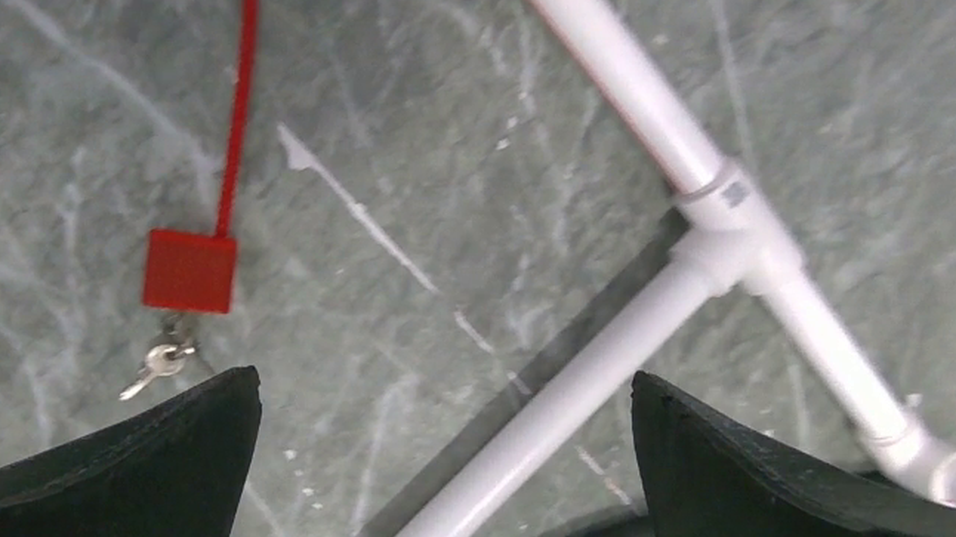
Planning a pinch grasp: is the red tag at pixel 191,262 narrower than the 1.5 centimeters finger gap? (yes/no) no
